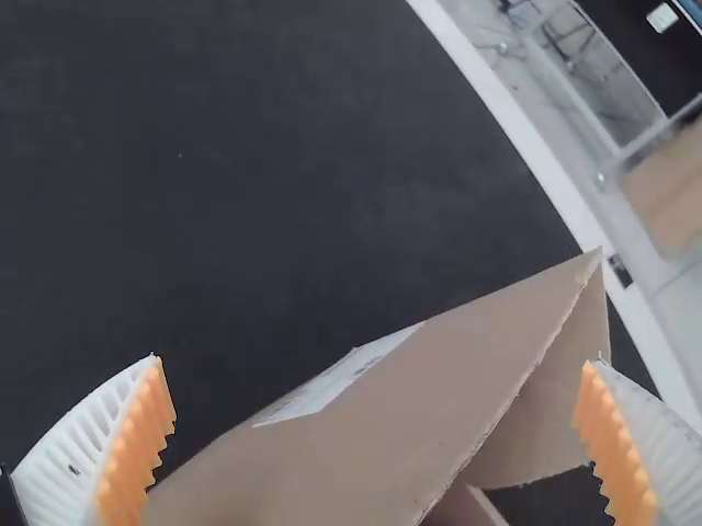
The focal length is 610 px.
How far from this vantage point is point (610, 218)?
264.1cm

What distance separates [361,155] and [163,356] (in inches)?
10.32

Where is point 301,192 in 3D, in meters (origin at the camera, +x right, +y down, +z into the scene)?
(-0.056, -0.059, 0.432)

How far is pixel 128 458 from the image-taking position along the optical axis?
0.336 feet

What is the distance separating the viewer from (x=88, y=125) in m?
0.347

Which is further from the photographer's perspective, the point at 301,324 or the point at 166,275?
the point at 301,324

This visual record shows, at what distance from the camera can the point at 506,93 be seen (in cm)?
77.0

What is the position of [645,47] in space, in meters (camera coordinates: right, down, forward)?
(1.277, -1.083, 2.438)

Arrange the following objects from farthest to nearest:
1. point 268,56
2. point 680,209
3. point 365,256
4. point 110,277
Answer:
point 680,209 > point 268,56 > point 365,256 > point 110,277

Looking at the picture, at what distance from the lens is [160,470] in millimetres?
266

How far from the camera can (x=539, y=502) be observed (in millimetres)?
415

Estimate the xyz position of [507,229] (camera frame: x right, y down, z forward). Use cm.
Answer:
(12.4, -4.3, 57.1)

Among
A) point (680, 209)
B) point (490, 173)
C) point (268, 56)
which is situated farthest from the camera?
point (680, 209)

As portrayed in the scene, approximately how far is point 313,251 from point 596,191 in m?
2.573

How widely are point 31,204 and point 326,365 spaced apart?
0.208m

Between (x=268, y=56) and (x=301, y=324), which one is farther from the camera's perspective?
(x=268, y=56)

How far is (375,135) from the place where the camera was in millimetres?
527

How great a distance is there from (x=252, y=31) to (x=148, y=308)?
0.314 m

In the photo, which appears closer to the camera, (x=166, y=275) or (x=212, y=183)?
(x=166, y=275)

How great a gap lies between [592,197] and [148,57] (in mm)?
2525

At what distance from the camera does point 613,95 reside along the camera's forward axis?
11.543ft

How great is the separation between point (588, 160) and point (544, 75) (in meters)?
0.678

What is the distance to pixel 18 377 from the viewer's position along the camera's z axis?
9.56 inches
